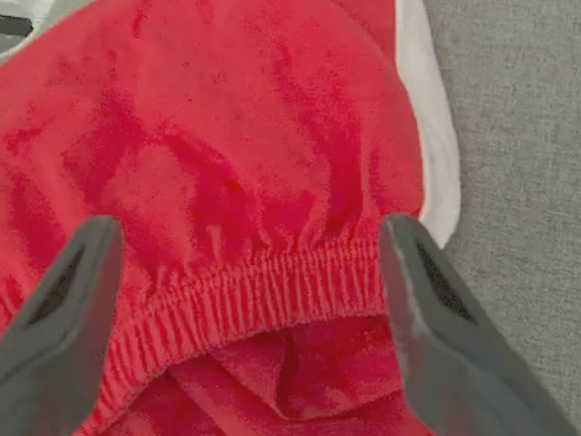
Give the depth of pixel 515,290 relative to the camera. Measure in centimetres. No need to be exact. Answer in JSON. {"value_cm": 20}
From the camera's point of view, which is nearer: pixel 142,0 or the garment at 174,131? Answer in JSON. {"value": "garment at 174,131"}
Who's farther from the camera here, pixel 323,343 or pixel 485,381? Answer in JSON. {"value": "pixel 323,343"}
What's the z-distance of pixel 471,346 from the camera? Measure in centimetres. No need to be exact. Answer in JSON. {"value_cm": 8}
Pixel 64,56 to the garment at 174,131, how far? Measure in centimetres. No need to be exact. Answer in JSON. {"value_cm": 7}
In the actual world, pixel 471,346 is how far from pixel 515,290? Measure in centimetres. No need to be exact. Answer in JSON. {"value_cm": 13}
